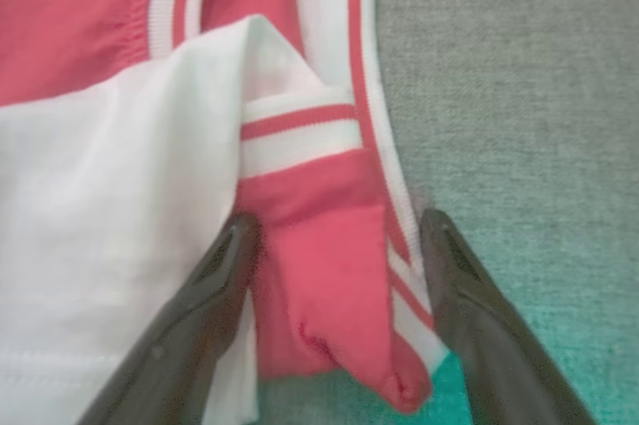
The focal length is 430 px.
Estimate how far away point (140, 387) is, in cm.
6.3
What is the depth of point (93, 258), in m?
0.088
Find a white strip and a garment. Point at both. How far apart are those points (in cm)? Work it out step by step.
White strip: at (278, 152), depth ≈ 9.7 cm
Garment: at (38, 114), depth ≈ 9.6 cm
Gap across the image ≈ 5.5 cm
Depth gap = 9.7 - 9.6 = 0.1 cm
Straight-line distance = √(gap across the image² + depth gap²) = √(5.5² + 0.1²) = 5.5 cm
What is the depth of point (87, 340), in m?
0.089
